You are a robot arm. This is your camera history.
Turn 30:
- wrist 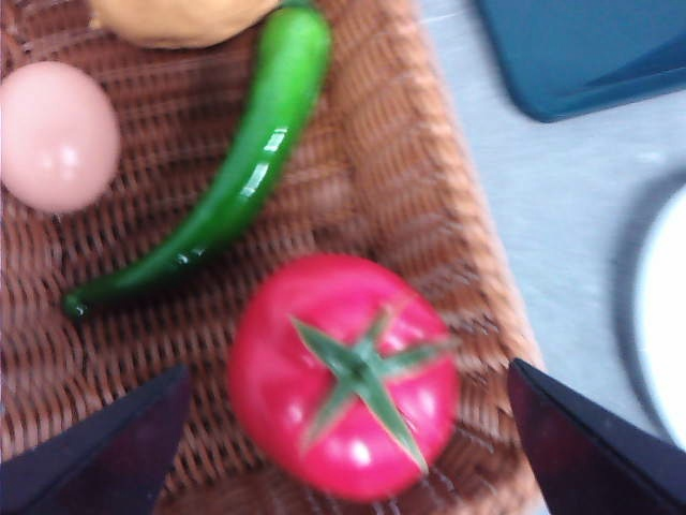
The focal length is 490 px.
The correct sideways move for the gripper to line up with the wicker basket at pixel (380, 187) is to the right.
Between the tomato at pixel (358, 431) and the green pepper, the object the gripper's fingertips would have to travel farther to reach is the green pepper.
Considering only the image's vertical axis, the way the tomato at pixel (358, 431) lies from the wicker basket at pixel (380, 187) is down.
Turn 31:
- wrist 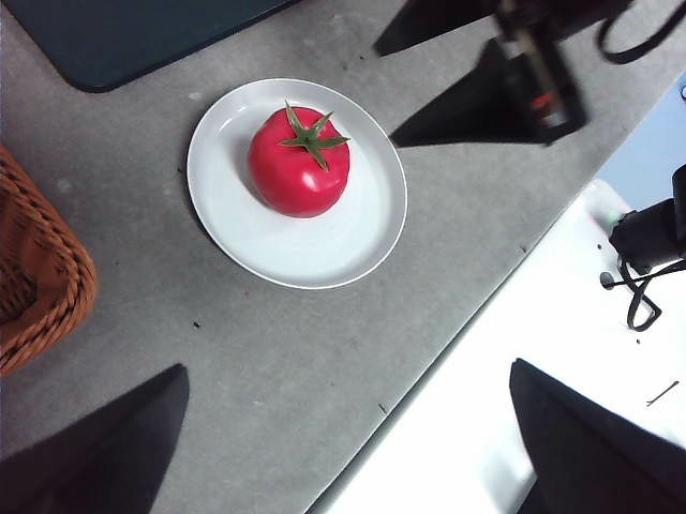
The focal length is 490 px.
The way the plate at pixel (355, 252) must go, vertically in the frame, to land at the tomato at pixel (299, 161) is up.
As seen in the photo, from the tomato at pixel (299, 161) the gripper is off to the right.
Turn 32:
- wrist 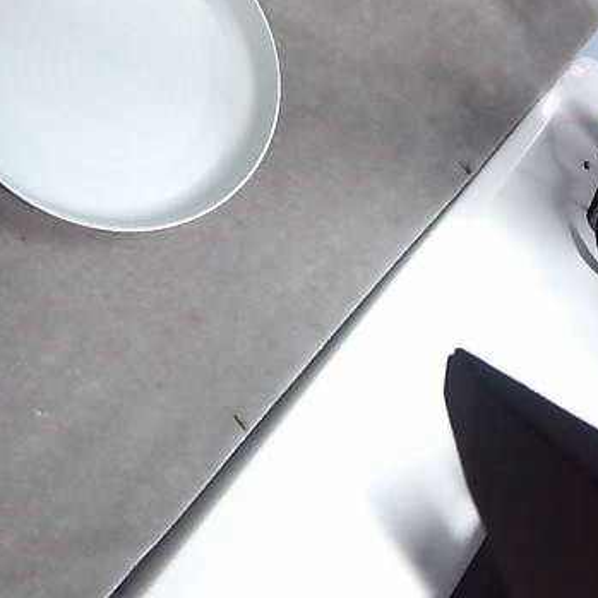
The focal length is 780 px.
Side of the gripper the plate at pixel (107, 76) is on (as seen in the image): left
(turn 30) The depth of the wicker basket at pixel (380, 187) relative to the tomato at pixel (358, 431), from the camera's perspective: farther.
